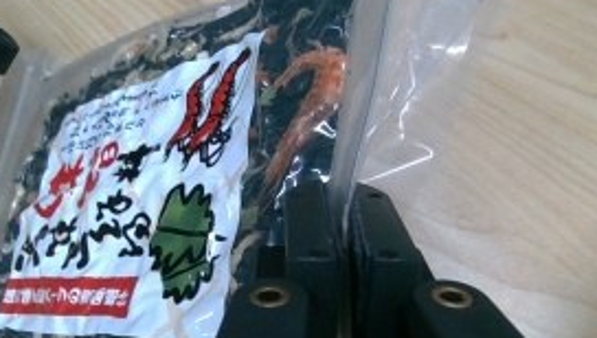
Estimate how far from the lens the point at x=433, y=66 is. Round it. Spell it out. ten inches
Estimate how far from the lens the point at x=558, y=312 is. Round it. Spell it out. seven inches
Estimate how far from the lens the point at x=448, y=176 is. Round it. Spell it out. nine inches
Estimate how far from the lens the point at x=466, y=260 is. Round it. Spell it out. eight inches
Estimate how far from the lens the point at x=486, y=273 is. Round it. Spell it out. eight inches
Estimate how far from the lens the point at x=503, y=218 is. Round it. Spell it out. eight inches
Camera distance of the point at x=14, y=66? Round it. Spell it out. eleven inches
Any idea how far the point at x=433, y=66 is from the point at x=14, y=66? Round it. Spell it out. nine inches
